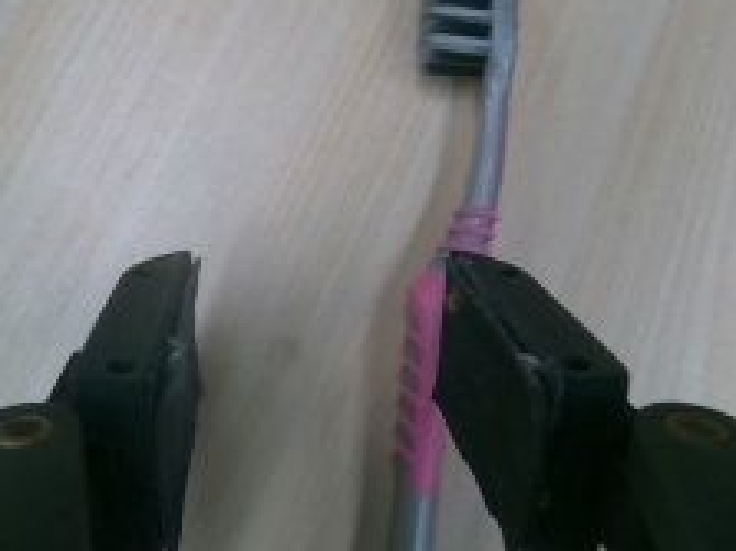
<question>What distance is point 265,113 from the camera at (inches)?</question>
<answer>5.5 inches</answer>
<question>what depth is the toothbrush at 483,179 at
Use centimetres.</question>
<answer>13.8 centimetres</answer>
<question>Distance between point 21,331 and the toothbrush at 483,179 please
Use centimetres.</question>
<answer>9.0 centimetres</answer>
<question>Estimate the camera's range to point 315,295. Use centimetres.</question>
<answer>13.6 centimetres</answer>
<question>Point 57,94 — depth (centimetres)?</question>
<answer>13.1 centimetres</answer>
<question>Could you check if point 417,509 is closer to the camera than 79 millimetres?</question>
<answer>no</answer>
